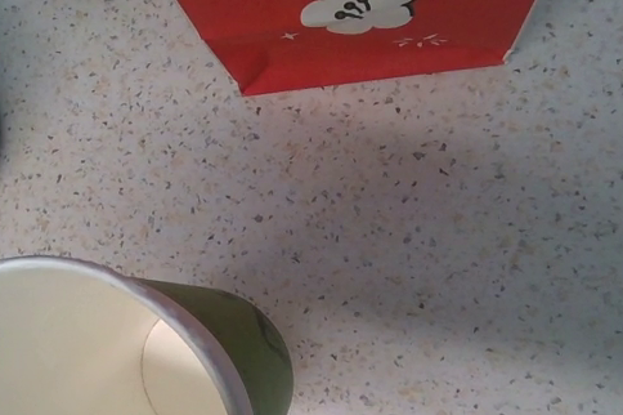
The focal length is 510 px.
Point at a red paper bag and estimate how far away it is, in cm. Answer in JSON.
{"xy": [287, 21], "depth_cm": 16.6}
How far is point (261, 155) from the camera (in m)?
0.223
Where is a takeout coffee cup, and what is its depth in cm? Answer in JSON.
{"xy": [44, 375], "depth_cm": 14.8}
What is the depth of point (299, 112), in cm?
22.0
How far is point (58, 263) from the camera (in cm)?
9.6
